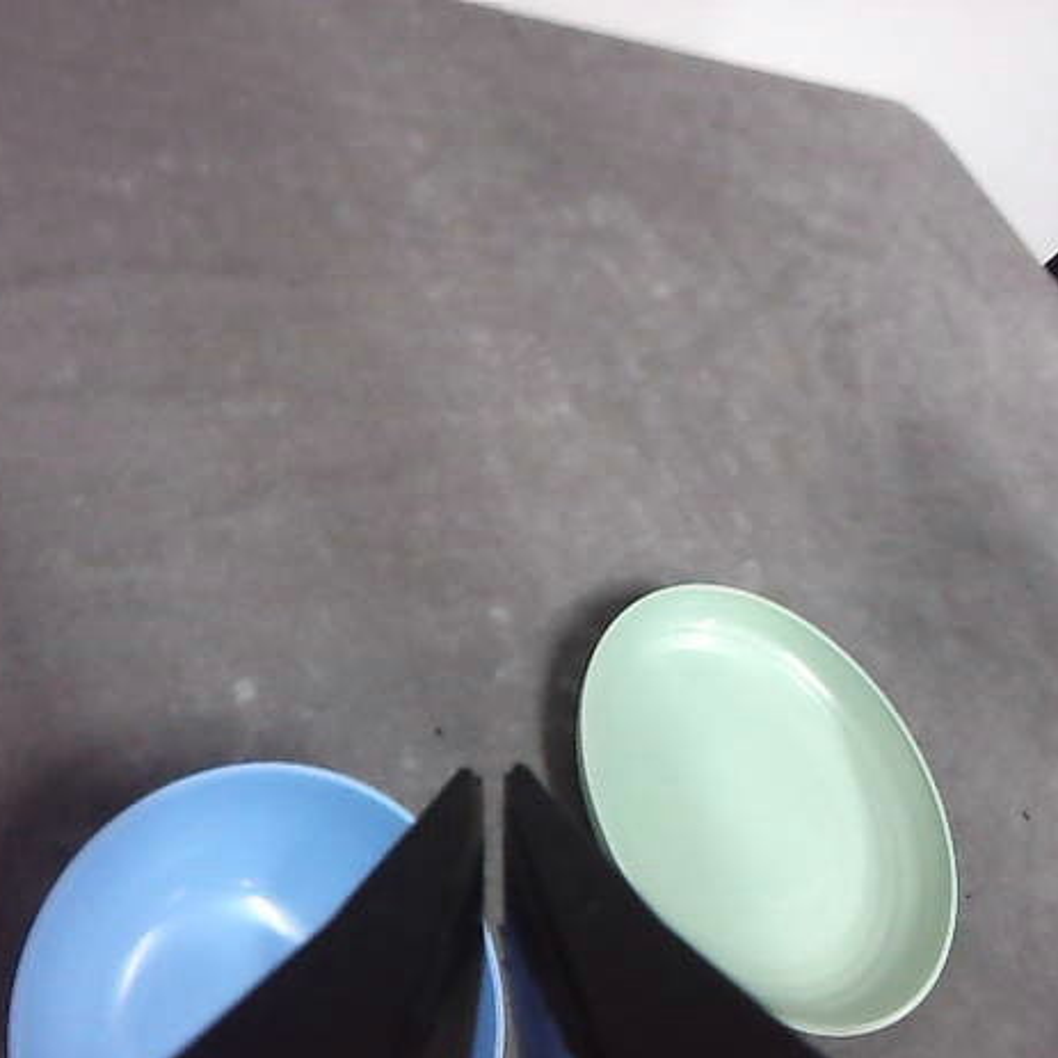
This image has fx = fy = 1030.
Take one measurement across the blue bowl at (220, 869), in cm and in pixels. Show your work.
Real size ≈ 11.4 cm
Edge pixels: (10, 1056), (330, 773)
Apparent size = √((330 - 10)² + (1056 - 773)²) = 427 px
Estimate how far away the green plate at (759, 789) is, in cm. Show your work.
Real size ≈ 19.9 cm
Edge pixels: (603, 635), (941, 973)
Apparent size = √((941 - 603)² + (973 - 635)²) = 478 px
Depth = focal length · real size / apparent size = 1030 · 19.9 / 478 = 42.9 cm
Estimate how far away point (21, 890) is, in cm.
32.1
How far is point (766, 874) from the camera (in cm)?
45.0
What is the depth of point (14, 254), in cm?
44.4
